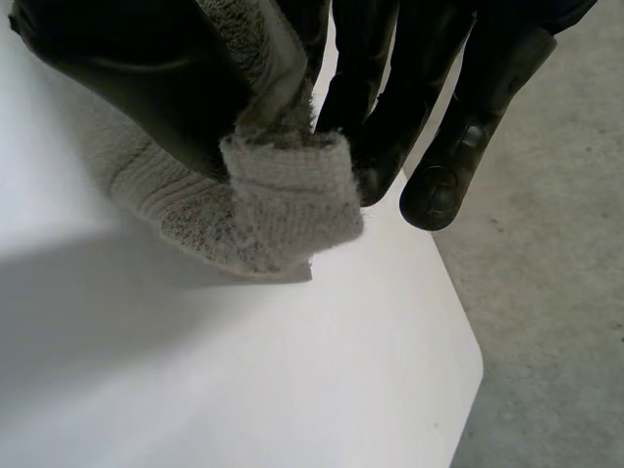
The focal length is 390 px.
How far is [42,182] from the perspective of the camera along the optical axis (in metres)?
0.228

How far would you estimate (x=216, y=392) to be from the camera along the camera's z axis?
0.908 feet

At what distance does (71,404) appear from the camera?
214 mm

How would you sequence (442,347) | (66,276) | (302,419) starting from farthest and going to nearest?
(442,347) → (302,419) → (66,276)

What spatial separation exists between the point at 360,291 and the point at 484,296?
337 millimetres

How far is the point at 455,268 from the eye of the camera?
27.34 inches

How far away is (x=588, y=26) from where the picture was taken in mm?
519

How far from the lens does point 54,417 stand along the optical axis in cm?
20.7

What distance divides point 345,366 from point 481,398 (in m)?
0.475

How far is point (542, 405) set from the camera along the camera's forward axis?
66.7cm

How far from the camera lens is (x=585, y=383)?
24.48 inches

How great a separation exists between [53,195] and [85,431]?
0.138 metres

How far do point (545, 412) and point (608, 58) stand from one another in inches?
22.25

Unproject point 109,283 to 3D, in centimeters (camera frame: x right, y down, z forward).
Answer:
(-12.8, 3.1, 24.1)

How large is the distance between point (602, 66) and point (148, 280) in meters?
0.624

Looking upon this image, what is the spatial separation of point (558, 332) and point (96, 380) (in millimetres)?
667

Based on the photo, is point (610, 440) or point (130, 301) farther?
point (610, 440)

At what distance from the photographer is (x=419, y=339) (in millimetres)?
527

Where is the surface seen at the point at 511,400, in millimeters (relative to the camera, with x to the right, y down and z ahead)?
(359, 300, 694)

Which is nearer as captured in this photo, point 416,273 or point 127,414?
point 127,414

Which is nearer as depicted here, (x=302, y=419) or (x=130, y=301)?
(x=130, y=301)

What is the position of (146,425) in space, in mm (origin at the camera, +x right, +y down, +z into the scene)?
(-103, 119, 238)

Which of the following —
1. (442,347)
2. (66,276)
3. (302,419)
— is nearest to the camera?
(66,276)
